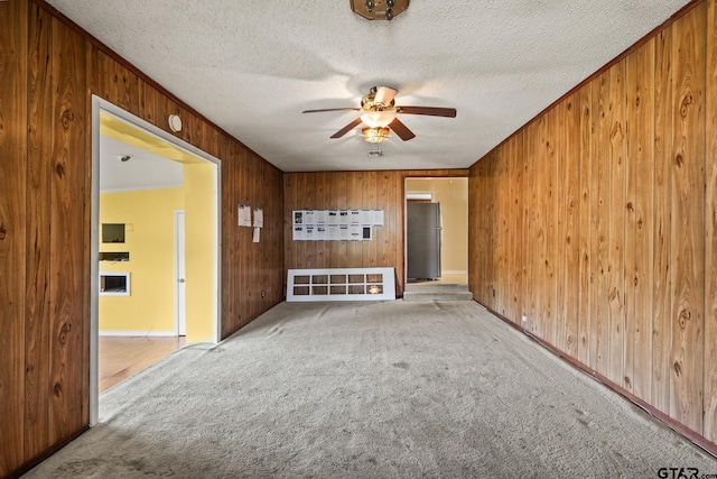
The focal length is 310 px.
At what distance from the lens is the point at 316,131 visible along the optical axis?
3.44 meters

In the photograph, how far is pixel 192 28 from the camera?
173cm

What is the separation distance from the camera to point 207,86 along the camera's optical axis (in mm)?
2393

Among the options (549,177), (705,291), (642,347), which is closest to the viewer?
(705,291)

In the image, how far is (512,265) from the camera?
380cm

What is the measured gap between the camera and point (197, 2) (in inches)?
61.1

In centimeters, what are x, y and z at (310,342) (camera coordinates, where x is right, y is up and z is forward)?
(-50, -109, 324)

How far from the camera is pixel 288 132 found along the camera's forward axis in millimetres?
3475

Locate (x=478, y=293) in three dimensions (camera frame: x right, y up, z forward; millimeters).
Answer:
(1968, -879, 5000)

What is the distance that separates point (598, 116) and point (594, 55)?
0.46m

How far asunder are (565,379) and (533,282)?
116cm

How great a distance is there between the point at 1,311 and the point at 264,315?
316cm

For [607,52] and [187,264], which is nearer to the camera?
[607,52]

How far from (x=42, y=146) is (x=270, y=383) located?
1.99m

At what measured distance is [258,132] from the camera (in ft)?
11.4

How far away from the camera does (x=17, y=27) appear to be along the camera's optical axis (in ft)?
4.72

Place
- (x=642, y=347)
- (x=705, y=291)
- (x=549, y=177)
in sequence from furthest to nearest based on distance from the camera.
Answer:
(x=549, y=177), (x=642, y=347), (x=705, y=291)

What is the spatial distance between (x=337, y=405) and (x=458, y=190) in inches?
252

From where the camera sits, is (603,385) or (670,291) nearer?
(670,291)

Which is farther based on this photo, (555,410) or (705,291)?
(555,410)

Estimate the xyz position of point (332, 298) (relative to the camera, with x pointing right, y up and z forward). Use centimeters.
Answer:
(-46, -105, 540)

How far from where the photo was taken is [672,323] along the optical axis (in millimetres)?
1706

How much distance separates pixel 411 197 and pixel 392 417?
602cm
